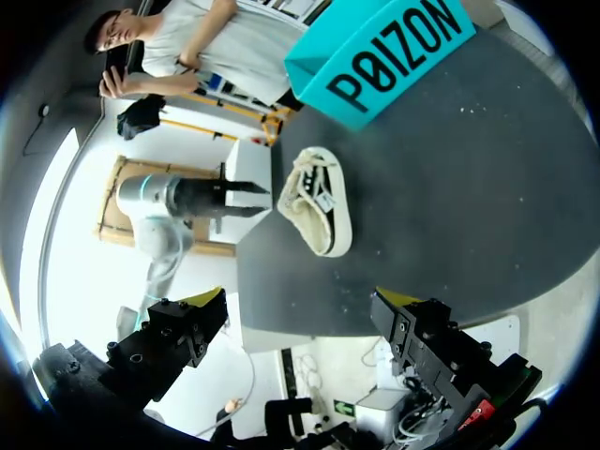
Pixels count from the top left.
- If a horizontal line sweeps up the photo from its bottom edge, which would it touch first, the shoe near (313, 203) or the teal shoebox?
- the shoe
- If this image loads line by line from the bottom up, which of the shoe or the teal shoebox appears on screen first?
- the shoe
